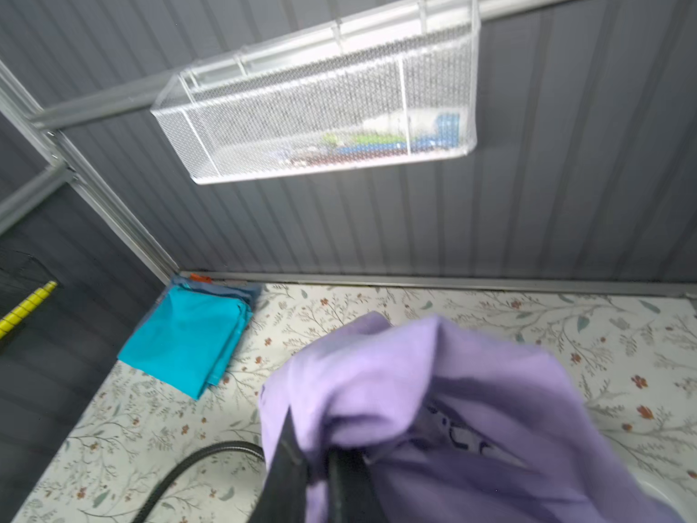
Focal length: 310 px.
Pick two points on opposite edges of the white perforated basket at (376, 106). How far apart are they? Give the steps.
Real size ≈ 37.7 cm
Edge pixels: (168, 138), (475, 87)
Size in the image = √((475 - 168)² + (138 - 87)²) = 311 px
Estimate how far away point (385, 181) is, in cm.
53.0
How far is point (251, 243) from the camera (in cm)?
76.0
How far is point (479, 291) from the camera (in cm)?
59.1
